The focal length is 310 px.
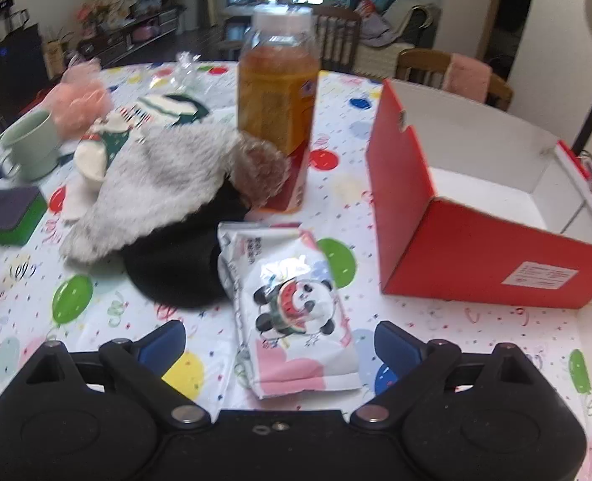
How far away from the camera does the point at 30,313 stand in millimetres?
199

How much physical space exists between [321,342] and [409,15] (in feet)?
6.604

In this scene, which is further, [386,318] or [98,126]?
[98,126]

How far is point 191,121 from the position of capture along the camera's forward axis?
0.353 metres

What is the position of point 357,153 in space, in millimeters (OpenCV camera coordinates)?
(77, -109, 378)

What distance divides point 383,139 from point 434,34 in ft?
6.124

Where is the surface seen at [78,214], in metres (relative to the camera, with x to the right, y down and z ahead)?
(-0.230, -0.030, 0.274)

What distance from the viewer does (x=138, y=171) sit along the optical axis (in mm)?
263

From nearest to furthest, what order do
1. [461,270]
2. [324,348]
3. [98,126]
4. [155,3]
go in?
1. [324,348]
2. [461,270]
3. [98,126]
4. [155,3]

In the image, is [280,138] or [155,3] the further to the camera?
[155,3]

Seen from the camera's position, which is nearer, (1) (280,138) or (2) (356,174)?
(1) (280,138)

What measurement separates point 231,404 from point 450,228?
180mm

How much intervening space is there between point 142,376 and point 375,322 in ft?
0.629

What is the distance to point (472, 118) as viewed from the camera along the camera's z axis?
1.035 feet

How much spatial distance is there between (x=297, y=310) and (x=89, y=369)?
14.1 cm

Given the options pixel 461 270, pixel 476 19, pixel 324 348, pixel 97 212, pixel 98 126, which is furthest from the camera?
pixel 476 19

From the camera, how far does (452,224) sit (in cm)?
17.5

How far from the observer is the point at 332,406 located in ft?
0.612

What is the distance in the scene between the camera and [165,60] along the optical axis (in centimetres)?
266.3

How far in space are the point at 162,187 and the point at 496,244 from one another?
266mm

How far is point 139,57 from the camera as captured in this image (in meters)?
2.740

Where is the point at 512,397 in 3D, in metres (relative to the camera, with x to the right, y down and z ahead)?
(0.055, 0.038, 0.057)

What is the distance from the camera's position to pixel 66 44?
6.040 ft
